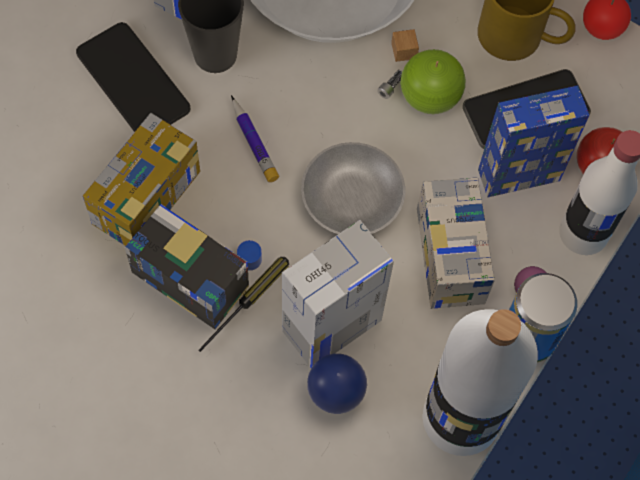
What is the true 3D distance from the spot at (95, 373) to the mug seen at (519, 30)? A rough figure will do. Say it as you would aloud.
Sixty-five centimetres.
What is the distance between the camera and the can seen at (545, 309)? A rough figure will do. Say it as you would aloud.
One hundred forty centimetres.
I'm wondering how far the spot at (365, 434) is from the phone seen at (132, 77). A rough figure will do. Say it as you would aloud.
Fifty-three centimetres.
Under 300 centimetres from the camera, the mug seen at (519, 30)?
Yes.
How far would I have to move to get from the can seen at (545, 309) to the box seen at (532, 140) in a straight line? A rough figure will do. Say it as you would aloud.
Twenty centimetres.
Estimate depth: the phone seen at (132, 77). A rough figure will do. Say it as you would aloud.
One hundred sixty-three centimetres.
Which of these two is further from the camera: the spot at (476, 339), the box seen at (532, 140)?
The box seen at (532, 140).
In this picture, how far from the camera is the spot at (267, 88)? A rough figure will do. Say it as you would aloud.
One hundred sixty-three centimetres.
